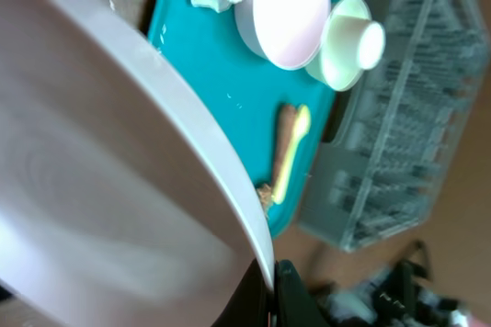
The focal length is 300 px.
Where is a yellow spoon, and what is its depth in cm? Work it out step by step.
Location: (301, 129)
Endpoints: (277, 203), (307, 107)
Size in pixels = sqrt((307 - 277)^2 + (203 - 107)^2) = 101 px
Real size: about 15.6 cm
Depth = focal length * real size / size in pixels = 300 * 15.6 / 101 = 46.3 cm
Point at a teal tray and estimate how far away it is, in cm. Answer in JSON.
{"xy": [244, 87], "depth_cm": 35.8}
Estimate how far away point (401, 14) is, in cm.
44.6
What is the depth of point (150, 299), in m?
0.140
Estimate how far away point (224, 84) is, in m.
0.337
